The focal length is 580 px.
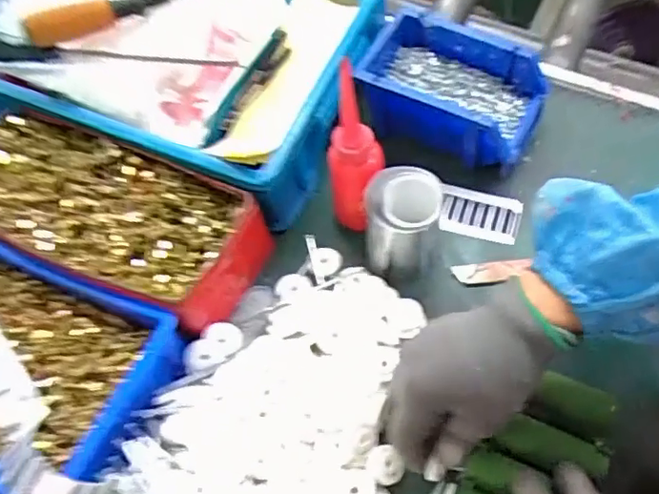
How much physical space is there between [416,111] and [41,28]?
317 mm

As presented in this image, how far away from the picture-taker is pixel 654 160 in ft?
1.75

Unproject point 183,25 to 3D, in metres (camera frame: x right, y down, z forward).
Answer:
(-0.125, -0.195, 0.555)

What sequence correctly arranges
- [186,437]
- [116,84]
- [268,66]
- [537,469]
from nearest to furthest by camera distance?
[537,469] < [186,437] < [116,84] < [268,66]

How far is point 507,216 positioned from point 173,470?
34.1 centimetres

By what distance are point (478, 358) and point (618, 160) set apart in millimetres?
322

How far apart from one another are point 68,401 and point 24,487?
0.237 feet

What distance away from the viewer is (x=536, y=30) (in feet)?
3.23

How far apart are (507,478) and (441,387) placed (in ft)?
0.32

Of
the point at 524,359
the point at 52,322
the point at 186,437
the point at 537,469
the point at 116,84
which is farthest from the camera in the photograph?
the point at 116,84

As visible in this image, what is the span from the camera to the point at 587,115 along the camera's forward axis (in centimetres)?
54.3

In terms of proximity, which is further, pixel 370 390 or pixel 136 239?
pixel 136 239

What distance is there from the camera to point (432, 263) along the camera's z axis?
49.0 cm

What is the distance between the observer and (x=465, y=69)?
1.836 feet

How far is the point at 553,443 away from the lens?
0.38 metres

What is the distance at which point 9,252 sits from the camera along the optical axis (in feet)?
1.57

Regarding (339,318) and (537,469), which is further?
(339,318)

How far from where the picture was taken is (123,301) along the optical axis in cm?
44.5

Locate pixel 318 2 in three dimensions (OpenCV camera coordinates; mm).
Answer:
(-7, -248, 616)

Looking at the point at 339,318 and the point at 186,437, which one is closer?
the point at 186,437

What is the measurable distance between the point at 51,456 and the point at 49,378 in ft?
0.18

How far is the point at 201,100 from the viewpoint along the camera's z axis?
529 millimetres

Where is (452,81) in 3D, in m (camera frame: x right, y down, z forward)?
(0.120, -0.158, 0.557)
